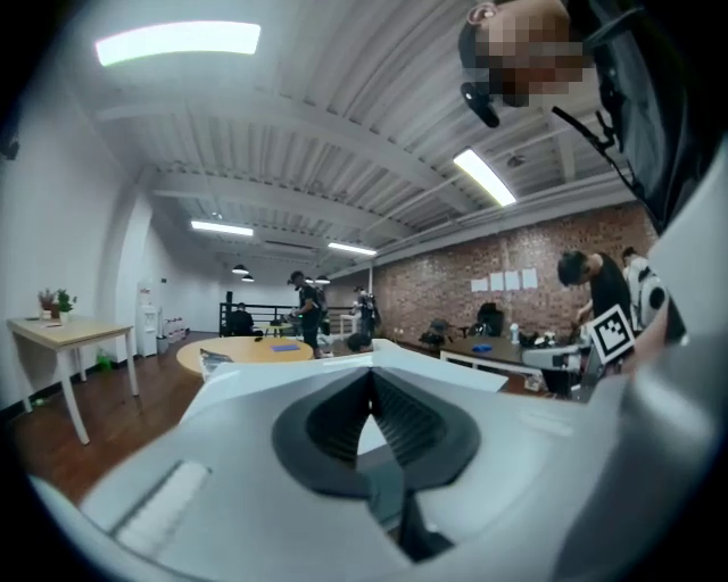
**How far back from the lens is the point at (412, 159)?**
Around 1.73 m

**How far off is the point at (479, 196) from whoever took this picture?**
Around 2.38 m

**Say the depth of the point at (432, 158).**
Around 1.77 m

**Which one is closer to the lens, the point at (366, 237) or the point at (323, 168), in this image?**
The point at (323, 168)

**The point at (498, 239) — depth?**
Around 2.39 m

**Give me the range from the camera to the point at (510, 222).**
Around 2.18 m

